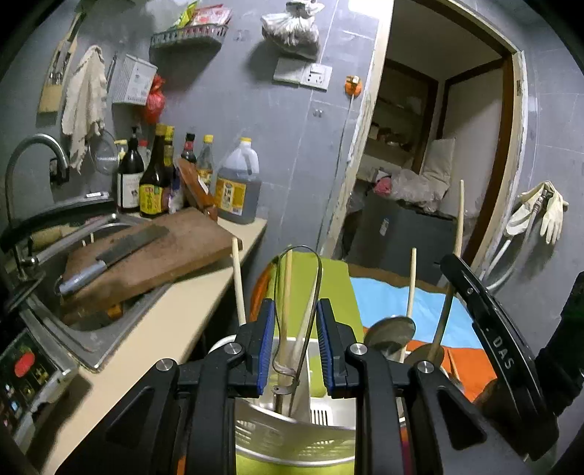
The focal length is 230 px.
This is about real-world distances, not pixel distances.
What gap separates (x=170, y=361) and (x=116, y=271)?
360mm

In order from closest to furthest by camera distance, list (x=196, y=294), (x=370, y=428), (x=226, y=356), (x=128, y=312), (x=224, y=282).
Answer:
1. (x=370, y=428)
2. (x=226, y=356)
3. (x=128, y=312)
4. (x=196, y=294)
5. (x=224, y=282)

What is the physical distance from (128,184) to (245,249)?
1.339ft

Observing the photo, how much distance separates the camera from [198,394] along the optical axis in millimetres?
53

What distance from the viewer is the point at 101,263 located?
11.82 inches

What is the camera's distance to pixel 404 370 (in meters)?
0.067

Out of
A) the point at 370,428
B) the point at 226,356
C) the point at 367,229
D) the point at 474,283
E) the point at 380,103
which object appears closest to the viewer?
the point at 370,428

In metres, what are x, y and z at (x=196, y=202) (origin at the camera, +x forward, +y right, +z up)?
(0.569, -0.259, 0.097)

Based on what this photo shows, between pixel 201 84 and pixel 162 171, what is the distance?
34.8 centimetres

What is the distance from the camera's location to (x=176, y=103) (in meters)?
0.625

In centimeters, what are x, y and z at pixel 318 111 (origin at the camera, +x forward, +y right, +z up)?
(62.1, 8.2, 39.0)

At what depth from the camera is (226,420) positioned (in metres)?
0.045

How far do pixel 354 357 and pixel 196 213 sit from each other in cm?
54.5

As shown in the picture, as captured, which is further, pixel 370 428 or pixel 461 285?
pixel 461 285

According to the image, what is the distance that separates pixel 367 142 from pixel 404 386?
2071 millimetres

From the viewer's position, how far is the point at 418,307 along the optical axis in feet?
1.369

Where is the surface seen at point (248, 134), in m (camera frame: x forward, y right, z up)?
(0.660, -0.139, 0.329)

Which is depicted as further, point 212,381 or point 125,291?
point 125,291

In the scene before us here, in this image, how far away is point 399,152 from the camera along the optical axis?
1805 millimetres

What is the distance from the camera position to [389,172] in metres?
1.871

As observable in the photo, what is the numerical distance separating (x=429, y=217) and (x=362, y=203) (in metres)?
0.837

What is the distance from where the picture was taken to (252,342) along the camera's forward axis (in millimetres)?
81
